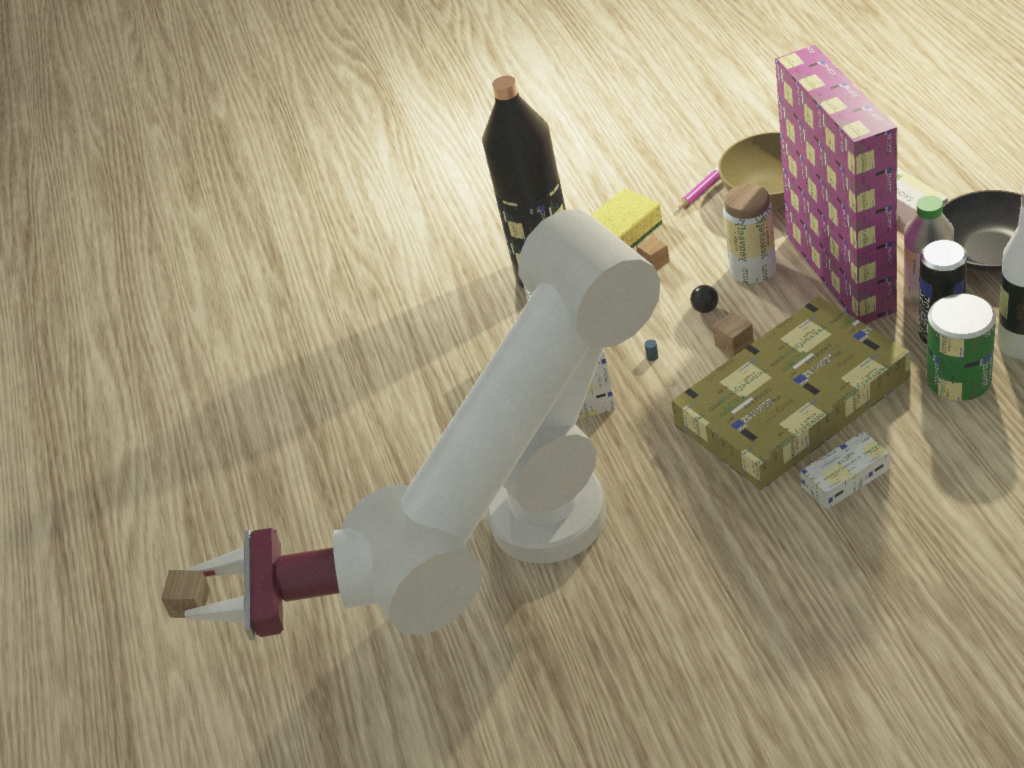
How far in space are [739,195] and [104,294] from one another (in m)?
0.962

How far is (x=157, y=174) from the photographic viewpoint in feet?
7.685

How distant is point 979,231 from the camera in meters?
1.869

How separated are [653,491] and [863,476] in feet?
0.786

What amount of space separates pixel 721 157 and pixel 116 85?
1.182m

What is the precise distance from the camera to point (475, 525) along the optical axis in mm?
1430

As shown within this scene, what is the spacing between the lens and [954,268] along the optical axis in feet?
5.403

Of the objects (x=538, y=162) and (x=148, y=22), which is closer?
(x=538, y=162)

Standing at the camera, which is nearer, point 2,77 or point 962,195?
point 962,195

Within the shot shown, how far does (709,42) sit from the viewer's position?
231.1 cm

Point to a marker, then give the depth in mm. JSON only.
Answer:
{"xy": [699, 189], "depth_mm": 2027}

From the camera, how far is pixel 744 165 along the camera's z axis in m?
2.031

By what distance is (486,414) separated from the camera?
1418 mm

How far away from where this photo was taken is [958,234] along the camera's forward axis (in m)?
1.867

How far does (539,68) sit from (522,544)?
3.365ft

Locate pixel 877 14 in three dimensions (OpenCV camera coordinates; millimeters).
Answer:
(584, -590, 2278)

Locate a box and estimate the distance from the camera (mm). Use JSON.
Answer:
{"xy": [839, 182], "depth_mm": 1681}

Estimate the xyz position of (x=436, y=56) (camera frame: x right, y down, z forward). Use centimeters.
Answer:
(-12.9, -56.0, 243.9)

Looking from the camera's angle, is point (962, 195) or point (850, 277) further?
point (962, 195)
